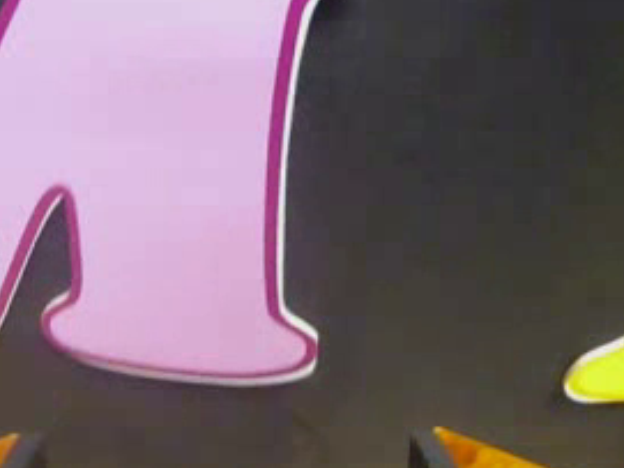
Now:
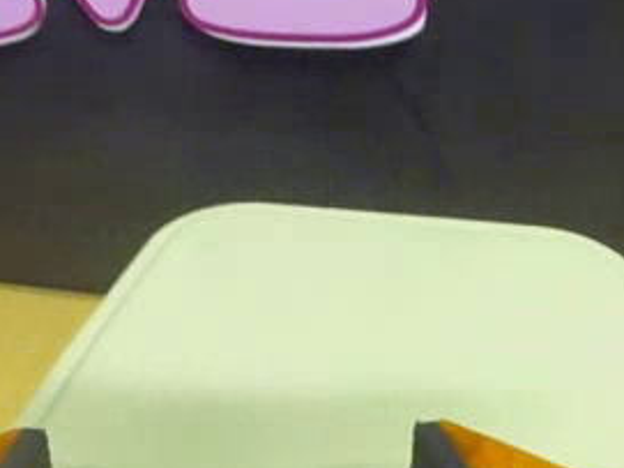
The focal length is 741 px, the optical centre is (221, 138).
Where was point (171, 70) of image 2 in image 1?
[44, 368]
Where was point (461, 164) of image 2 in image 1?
[348, 463]
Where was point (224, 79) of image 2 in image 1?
[94, 386]
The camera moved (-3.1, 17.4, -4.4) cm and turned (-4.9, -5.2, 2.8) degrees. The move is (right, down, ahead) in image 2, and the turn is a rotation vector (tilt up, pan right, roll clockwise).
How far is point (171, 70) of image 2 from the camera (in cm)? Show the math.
Same point in image 1: (44, 368)
Lens distortion: too large to triangulate
Depth by eye ≈ 47.0 cm
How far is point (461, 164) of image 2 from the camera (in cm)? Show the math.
Same point in image 1: (348, 463)
Lens distortion: too large to triangulate
Depth by eye ≈ 48.1 cm
